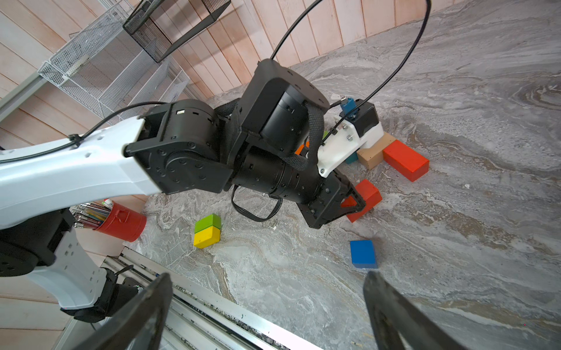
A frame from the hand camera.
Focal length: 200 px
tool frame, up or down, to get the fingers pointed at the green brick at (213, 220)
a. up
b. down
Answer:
b
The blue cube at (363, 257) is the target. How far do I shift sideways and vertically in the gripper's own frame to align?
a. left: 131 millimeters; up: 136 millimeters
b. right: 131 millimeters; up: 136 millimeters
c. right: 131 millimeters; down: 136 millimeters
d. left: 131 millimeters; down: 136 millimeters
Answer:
c
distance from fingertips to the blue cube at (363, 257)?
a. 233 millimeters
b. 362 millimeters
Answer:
a
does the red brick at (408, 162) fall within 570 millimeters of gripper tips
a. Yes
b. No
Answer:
a
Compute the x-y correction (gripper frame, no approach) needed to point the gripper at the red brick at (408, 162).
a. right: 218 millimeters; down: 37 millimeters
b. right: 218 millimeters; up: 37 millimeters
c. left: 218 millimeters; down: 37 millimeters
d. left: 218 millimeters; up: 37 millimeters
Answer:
a
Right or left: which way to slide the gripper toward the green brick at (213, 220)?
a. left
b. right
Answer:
a
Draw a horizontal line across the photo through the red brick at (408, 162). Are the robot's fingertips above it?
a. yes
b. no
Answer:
b
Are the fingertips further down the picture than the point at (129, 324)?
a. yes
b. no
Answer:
b
